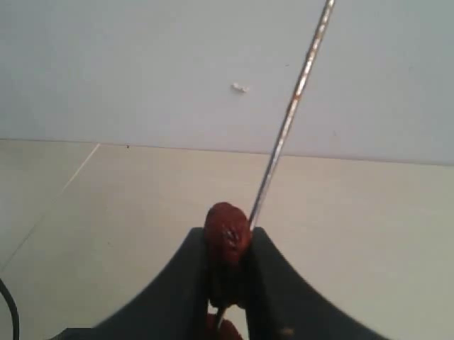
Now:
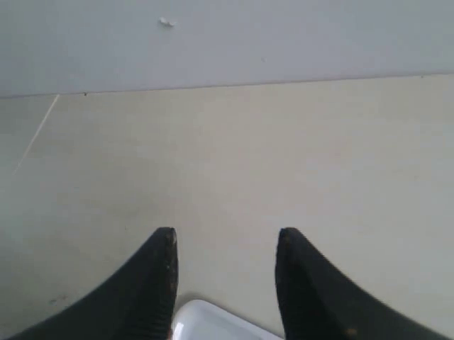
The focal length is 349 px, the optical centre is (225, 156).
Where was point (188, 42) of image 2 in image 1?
[255, 109]
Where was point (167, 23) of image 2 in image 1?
[241, 88]
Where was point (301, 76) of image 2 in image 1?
[374, 155]
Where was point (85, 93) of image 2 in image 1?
[127, 146]
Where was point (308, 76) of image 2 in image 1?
[382, 157]
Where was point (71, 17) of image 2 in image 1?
[139, 73]
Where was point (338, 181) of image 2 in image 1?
[427, 282]
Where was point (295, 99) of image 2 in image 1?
[366, 179]
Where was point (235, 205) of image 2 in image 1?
hidden
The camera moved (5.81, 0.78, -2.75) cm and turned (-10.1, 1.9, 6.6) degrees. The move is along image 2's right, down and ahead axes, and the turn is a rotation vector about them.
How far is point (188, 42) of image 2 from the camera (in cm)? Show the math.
Match in image 1: (255, 109)
Lens distortion: small
With the camera's turn undone = (255, 109) rotated by (10.1, -1.9, -6.6) degrees = (235, 42)
Shift in x = 235 - 188 = 47 px
Pixels from centre = 235 - 225 = 10 px
Depth = (focal length · move right - pixels from centre · move ahead) / shift = (349 · 5.81 - 10 · (-2.75)) / 47 = (2027.69 - (-27.5)) / 47 = 2055.19 / 47 = 43.7 cm
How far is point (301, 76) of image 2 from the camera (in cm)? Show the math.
Match in image 1: (374, 155)
Lens distortion: small
With the camera's turn undone = (374, 155) rotated by (10.1, -1.9, -6.6) degrees = (359, 77)
Shift in x = 359 - 301 = 58 px
Pixels from centre = 359 - 225 = 134 px
Depth = (focal length · move right - pixels from centre · move ahead) / shift = (349 · 5.81 - 134 · (-2.75)) / 58 = (2027.69 - (-368.5)) / 58 = 2396.19 / 58 = 41.3 cm
